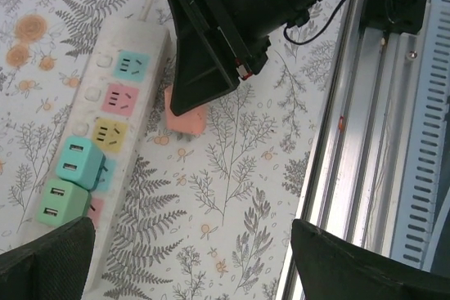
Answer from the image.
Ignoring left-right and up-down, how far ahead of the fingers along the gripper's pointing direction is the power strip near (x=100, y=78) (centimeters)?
23.1 centimeters

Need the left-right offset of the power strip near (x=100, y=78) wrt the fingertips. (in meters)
left 0.101 meters

